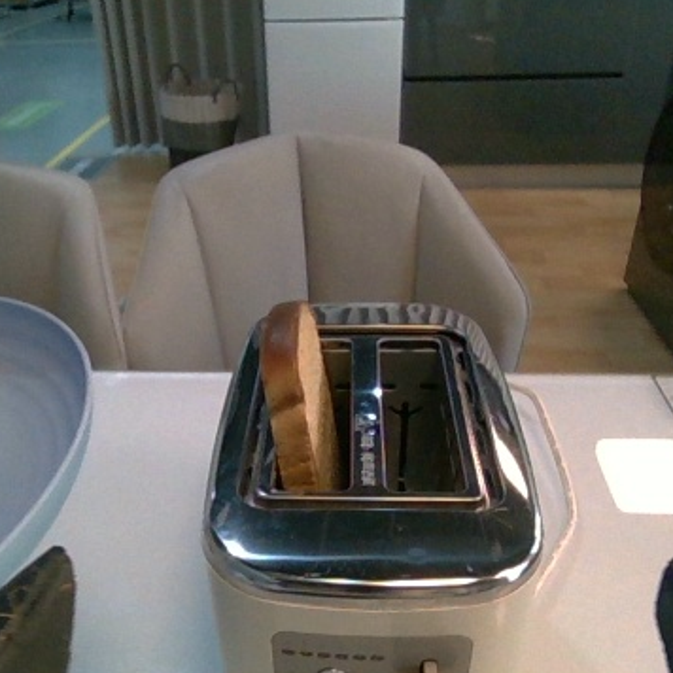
For a student exercise: find the displacement, in the gripper frame, from the fingertips to the toaster. Use centimetres. 1.9 to the right, 14.7 down, 14.9 forward
Determine how far the end effector tips are from the bread. Use centimetres. Number only. 26.1
